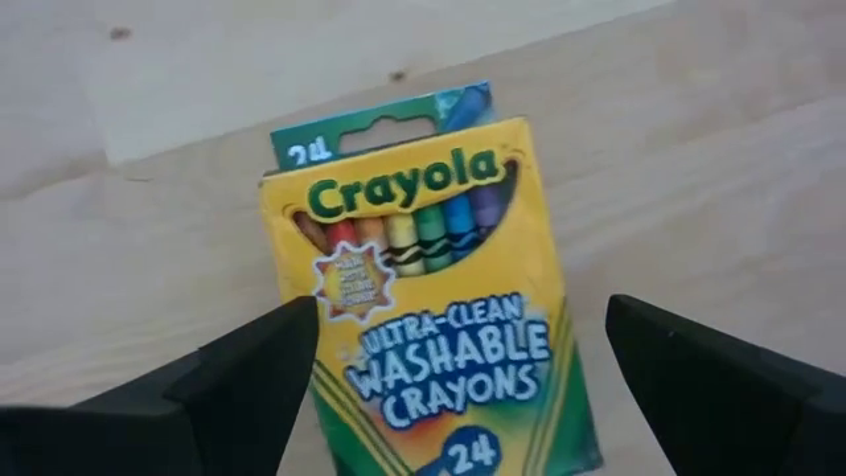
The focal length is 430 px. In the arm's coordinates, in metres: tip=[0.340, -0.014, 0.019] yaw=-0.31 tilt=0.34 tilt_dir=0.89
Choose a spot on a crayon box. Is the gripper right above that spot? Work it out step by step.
Crayon box: at (424, 304)
Going straight down, the gripper lands at: (465, 316)
Offset right in the image ≈ -0.010 m
Offset up in the image ≈ 0.003 m
Image right, in the arm's axes = (cos(yaw), sin(yaw)) = (cos(-0.31), sin(-0.31)) = (0.952, -0.305)
Image up, in the arm's axes = (-sin(yaw), cos(yaw)) = (0.305, 0.952)
Move = offset right × image right + offset up × image up = -0.010 × (0.952, -0.305) + 0.003 × (0.305, 0.952) = (-0.009, 0.006) m
Goal = tip + move = (0.340, -0.014) + (-0.009, 0.006) = (0.331, -0.008) m
Length of the move = √((-0.009)² + 0.006²) = 0.011 m
Lined up (within 0.02 m)? 0.011 < 0.02, so yes
